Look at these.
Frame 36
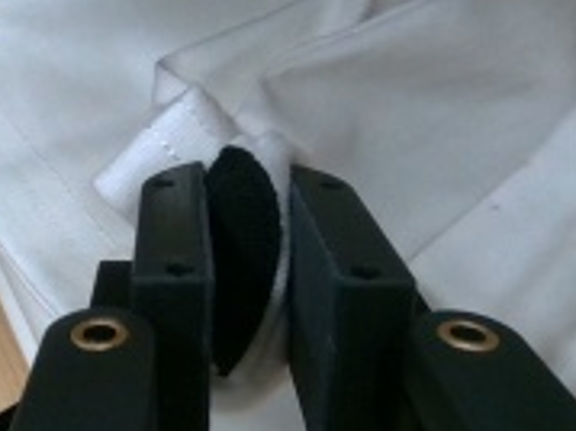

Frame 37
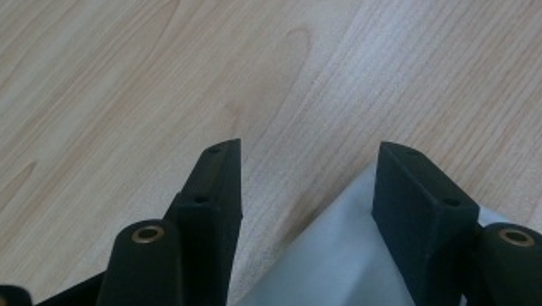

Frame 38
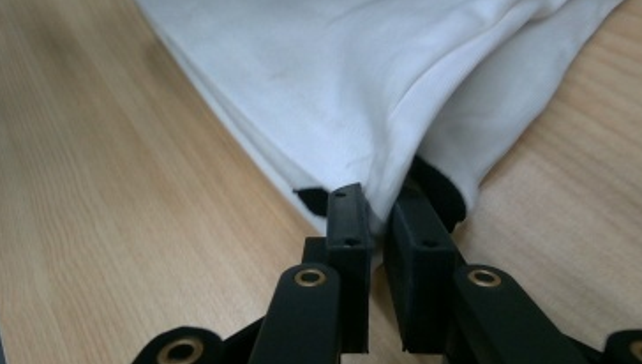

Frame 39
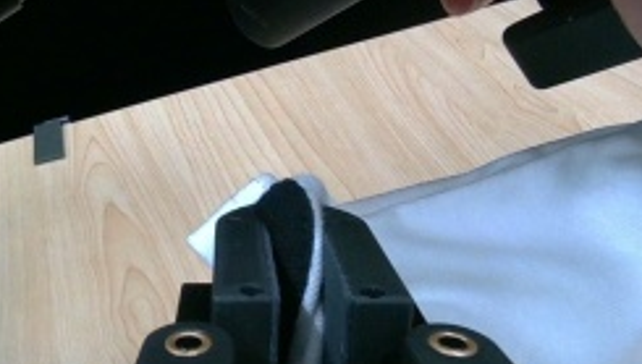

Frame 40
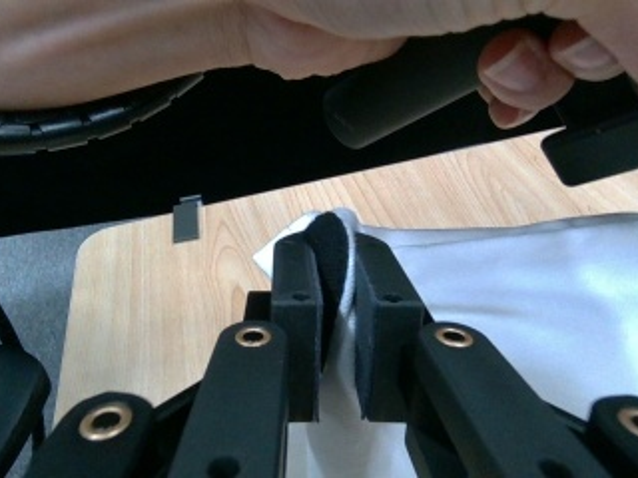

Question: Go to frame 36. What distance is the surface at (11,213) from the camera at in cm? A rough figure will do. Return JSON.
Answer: {"answer_cm": 18}

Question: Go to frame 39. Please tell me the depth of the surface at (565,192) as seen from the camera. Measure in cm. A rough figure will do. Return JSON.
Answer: {"answer_cm": 11}

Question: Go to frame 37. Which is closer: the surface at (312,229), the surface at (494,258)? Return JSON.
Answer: {"answer": "surface at (494,258)"}

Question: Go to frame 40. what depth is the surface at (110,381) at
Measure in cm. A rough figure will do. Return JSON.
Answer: {"answer_cm": 26}

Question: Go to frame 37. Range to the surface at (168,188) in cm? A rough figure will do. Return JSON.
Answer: {"answer_cm": 14}

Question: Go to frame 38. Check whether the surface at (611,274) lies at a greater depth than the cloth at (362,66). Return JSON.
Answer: {"answer": false}

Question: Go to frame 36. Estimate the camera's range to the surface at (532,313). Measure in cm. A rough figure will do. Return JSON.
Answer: {"answer_cm": 15}

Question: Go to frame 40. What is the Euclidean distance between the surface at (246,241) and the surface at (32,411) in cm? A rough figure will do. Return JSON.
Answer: {"answer_cm": 18}

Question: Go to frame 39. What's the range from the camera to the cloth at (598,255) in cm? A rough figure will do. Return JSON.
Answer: {"answer_cm": 10}

